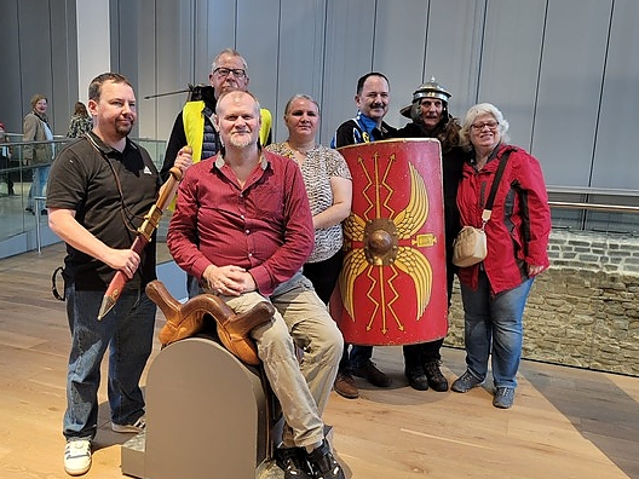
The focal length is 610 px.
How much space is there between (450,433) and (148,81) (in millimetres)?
6903

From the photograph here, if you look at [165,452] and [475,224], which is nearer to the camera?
[165,452]

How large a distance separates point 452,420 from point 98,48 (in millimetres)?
5263

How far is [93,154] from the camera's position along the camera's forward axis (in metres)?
2.10

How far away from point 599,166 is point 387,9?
2.83 meters

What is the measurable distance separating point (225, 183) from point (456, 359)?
208 cm

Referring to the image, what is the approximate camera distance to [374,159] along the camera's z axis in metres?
2.59

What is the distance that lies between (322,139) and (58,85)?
14.3 ft

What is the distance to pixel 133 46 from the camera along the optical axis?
812cm

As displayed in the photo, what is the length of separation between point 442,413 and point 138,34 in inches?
275

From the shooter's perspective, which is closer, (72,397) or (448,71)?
(72,397)

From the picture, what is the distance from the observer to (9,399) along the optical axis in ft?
8.92

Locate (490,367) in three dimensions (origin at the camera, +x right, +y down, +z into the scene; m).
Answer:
(0.96, 0.72, 3.47)

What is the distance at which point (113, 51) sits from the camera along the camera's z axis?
8.25m

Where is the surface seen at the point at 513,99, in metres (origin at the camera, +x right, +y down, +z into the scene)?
(2.05, -1.48, 6.52)

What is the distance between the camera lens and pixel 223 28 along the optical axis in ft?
25.0

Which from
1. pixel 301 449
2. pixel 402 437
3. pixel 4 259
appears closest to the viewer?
pixel 301 449

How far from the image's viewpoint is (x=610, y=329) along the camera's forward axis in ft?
14.3

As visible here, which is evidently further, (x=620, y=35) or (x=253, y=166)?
(x=620, y=35)

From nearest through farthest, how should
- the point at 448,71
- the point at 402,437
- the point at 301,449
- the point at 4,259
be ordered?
the point at 301,449
the point at 402,437
the point at 4,259
the point at 448,71

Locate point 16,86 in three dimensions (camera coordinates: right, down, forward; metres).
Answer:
(-4.68, -2.37, 9.23)

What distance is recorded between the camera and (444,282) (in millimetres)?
2759

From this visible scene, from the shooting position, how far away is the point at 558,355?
12.2 feet
